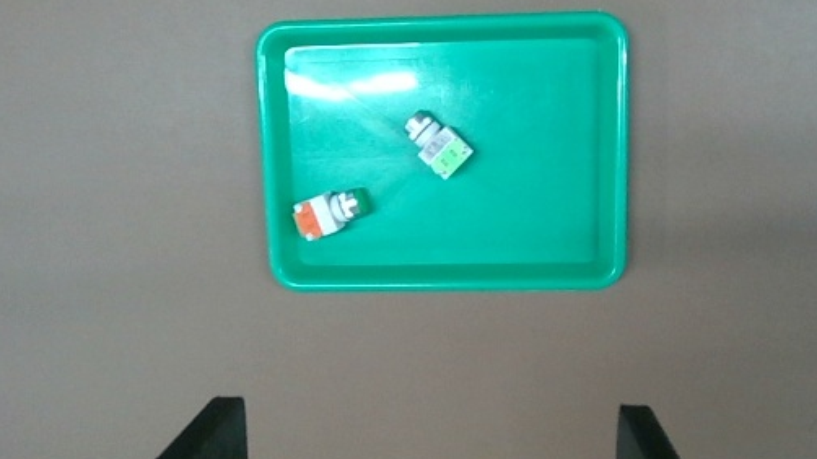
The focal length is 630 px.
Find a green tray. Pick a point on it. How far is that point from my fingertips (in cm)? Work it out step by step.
Where the fingertips would meet: at (432, 440), depth ≈ 16.4 cm
Green tray: at (529, 85), depth ≈ 59.0 cm
Forward = object depth − fingertip depth = 59.0 − 16.4 = 42.6 cm
Right of the fingertips ≈ 6.4 cm
Down from the fingertips ≈ -17.2 cm
Distance = √(forward² + right² + down²) = √(42.6² + 6.4² + (-17.2)²) = 46.4 cm
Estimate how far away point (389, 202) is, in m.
0.614
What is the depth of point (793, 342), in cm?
61.8
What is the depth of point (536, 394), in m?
0.637
